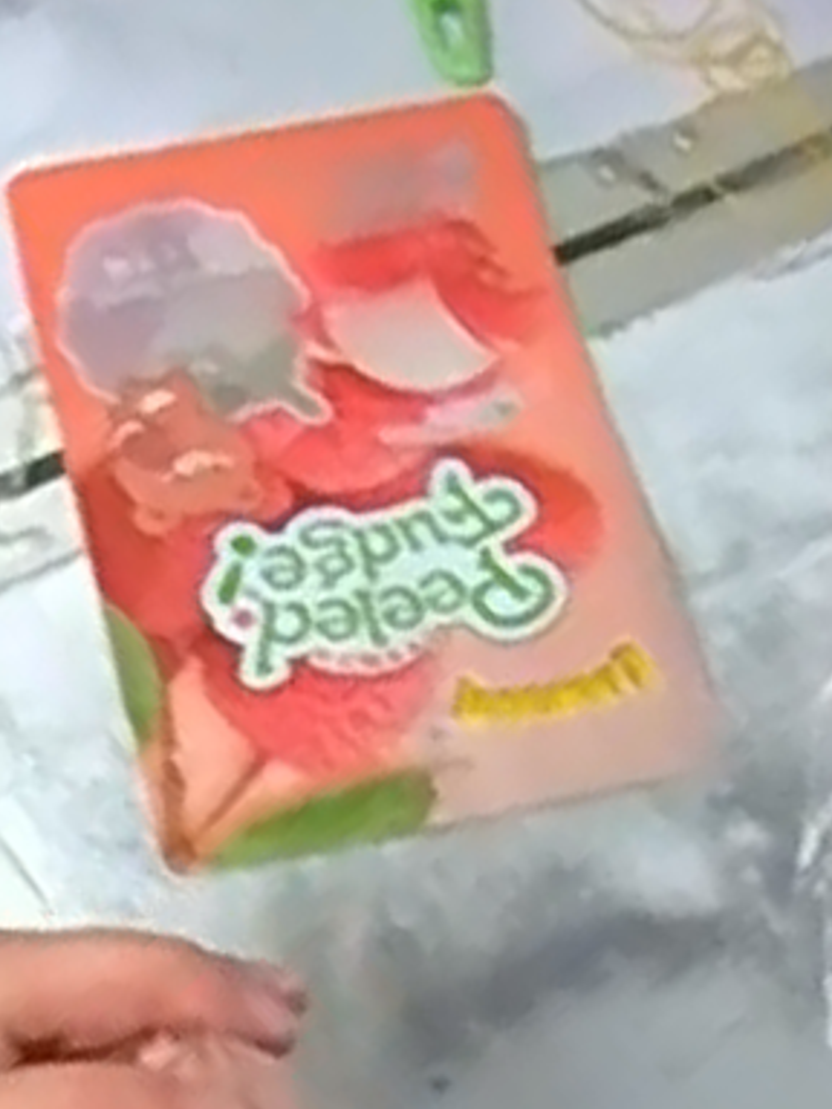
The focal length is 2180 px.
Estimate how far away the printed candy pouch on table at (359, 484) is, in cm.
62.0
